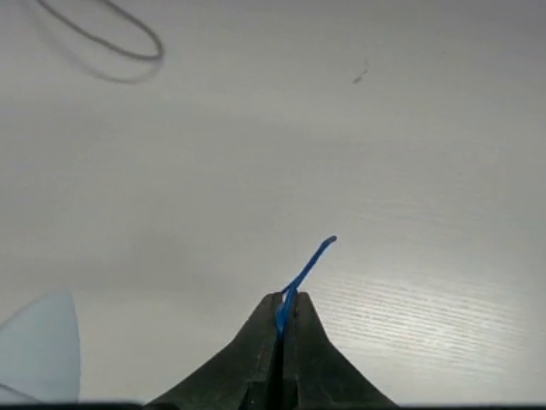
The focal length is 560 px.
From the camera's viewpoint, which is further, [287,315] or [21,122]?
[21,122]

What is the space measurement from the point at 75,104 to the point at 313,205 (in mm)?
221

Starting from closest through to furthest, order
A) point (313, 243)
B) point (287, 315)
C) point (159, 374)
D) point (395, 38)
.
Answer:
point (287, 315) → point (159, 374) → point (313, 243) → point (395, 38)

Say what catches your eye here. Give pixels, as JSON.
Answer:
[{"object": "thin blue cable", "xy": [308, 264]}]

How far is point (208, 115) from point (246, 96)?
3.7cm

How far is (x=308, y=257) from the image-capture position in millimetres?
415

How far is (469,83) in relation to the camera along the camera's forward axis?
47.4cm

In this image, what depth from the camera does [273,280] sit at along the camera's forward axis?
410 millimetres

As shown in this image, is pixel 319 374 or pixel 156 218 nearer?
pixel 319 374

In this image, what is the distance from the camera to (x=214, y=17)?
1.690 feet

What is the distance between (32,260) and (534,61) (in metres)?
0.45

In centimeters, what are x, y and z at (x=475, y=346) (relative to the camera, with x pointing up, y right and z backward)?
(-10.0, 14.4, -38.1)

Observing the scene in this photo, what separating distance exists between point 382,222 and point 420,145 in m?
0.08

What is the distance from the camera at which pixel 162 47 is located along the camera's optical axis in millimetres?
503

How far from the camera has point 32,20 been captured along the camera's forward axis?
0.52 metres

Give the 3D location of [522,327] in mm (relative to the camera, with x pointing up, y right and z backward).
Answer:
(-89, 180, -385)

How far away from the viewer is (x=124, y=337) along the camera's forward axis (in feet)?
1.30

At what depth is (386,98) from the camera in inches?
18.56
